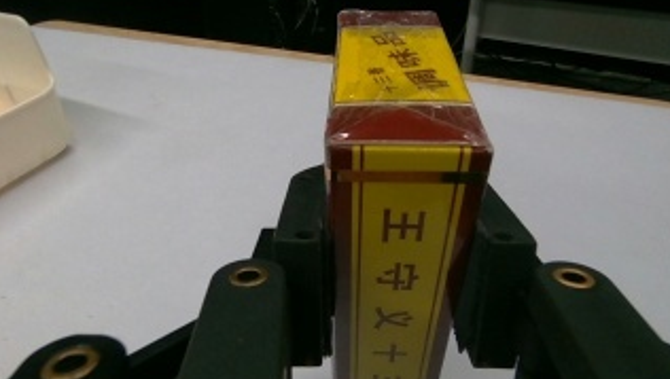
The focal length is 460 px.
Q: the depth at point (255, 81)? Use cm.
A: It's roughly 42.9 centimeters from the lens.
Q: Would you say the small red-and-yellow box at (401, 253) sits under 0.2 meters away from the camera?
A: yes
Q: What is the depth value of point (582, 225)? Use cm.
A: Estimated at 26.3 centimeters.
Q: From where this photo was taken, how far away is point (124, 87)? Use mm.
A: That's 430 millimeters.
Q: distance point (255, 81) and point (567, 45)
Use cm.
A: Roughly 138.4 centimeters.
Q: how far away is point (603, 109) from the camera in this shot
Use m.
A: I'd say 0.364 meters.
